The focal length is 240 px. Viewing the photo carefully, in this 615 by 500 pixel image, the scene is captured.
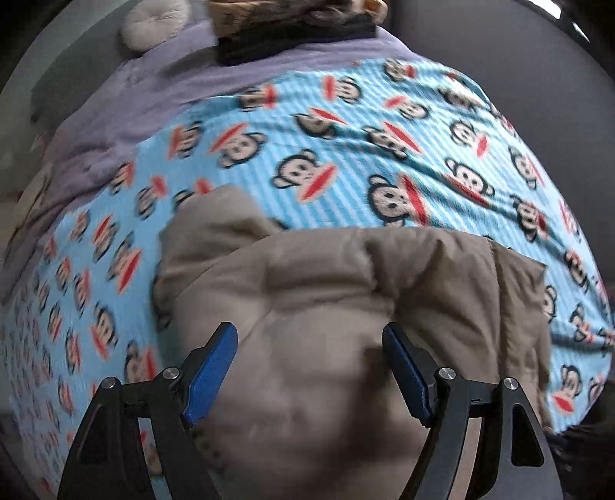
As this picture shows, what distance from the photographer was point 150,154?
1.075 ft

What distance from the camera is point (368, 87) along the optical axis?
0.339 metres

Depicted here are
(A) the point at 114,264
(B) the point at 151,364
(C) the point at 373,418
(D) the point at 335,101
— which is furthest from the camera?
(D) the point at 335,101

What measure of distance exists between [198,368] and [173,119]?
0.505m

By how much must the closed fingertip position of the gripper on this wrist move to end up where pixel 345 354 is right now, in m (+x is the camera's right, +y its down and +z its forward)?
(0.018, 0.010, -0.024)

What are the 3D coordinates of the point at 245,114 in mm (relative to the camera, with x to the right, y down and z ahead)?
(-105, -242, 325)

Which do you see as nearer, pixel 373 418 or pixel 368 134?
pixel 373 418

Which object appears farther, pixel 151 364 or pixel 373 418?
pixel 151 364

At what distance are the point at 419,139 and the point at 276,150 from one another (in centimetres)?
21.0

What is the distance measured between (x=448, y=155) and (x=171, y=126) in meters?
0.471

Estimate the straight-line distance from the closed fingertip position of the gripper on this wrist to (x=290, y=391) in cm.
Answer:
4.1

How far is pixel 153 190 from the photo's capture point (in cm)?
30.6

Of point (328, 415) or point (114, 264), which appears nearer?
point (328, 415)

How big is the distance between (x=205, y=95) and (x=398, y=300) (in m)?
0.522

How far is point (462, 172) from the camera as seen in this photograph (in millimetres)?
263

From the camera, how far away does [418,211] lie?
0.827 ft

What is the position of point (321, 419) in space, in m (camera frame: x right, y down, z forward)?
(0.006, 0.074, 0.093)

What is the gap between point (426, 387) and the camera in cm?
6.3

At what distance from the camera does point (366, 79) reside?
0.343 m

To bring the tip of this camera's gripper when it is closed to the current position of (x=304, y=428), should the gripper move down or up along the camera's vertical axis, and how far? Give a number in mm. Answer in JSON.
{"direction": "down", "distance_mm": 44}

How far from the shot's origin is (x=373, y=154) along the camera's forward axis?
28.6 cm

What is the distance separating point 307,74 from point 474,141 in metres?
0.320

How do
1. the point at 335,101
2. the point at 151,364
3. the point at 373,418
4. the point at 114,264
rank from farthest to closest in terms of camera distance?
the point at 335,101 → the point at 114,264 → the point at 151,364 → the point at 373,418

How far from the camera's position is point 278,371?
0.352 ft

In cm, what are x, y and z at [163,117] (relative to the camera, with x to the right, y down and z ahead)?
(-31.9, -31.2, 37.2)

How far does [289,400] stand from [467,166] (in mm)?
357

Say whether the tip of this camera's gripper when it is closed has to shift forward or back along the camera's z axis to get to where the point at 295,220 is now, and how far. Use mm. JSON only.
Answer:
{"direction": "forward", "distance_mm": 133}
